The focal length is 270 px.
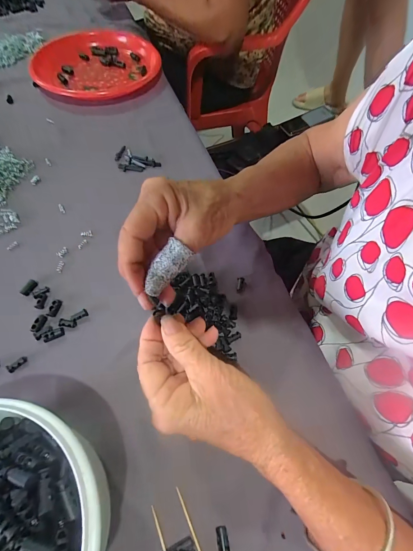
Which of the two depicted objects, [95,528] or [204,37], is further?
[204,37]

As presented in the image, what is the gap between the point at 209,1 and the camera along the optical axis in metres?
0.528

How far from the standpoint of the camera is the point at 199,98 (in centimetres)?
71.4

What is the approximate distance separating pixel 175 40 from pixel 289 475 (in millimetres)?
844

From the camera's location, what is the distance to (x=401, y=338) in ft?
0.668

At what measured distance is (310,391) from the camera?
266mm

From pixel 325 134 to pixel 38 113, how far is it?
0.450 metres

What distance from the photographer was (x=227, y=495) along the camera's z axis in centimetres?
22.4

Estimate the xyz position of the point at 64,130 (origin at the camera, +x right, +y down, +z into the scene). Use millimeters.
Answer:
(-225, -229, 442)

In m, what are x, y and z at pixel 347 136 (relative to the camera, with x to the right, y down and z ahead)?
(0.131, -0.129, 0.257)

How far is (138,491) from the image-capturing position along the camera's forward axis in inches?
8.70

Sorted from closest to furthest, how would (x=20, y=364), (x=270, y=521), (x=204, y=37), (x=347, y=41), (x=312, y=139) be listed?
(x=270, y=521), (x=20, y=364), (x=312, y=139), (x=204, y=37), (x=347, y=41)

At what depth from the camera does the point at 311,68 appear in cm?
132.5

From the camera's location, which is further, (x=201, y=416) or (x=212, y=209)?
(x=212, y=209)

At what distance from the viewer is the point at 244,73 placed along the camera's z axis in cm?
71.6

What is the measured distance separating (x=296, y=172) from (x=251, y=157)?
33.3 centimetres

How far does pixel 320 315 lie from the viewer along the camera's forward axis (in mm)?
315

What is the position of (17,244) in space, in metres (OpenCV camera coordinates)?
(-0.229, -0.037, 0.333)

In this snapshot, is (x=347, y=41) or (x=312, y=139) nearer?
(x=312, y=139)

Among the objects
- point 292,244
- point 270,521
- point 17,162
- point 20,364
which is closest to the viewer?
point 270,521

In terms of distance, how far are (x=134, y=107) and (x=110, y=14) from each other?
1.163 feet

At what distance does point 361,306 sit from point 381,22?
1294 millimetres

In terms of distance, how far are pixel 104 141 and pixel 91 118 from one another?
0.072m
